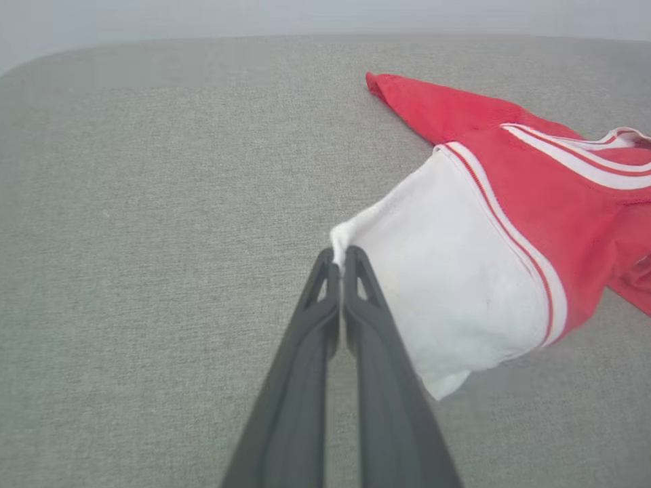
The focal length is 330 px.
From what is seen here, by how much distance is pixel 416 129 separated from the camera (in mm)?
278

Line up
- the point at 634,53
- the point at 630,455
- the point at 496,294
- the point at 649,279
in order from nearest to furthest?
the point at 496,294, the point at 630,455, the point at 649,279, the point at 634,53

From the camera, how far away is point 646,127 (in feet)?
0.934

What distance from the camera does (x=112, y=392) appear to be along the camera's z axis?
0.195 metres

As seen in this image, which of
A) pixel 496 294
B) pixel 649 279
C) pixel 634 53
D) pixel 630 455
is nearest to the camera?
pixel 496 294

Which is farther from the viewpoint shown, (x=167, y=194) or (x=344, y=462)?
(x=167, y=194)

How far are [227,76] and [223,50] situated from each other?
56 mm

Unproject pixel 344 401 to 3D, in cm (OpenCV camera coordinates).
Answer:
(1.1, 8.9, 18.8)

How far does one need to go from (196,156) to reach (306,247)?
0.123m

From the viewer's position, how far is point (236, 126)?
0.945 ft

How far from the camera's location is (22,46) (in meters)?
0.519

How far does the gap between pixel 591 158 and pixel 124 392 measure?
1.052 feet

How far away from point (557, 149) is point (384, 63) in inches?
8.21

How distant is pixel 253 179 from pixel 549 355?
237 millimetres

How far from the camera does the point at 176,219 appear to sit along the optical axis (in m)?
0.242

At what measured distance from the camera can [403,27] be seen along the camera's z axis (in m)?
0.513

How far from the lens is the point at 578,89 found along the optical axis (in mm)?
313

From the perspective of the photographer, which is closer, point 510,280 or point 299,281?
point 510,280

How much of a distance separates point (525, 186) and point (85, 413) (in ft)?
0.912

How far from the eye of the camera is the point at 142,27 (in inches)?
20.01

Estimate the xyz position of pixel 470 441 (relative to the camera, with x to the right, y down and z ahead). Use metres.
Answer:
(0.082, 0.112, 0.181)

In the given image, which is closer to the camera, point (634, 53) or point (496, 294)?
point (496, 294)

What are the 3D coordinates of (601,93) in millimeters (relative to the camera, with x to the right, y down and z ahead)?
(289, -159, 311)
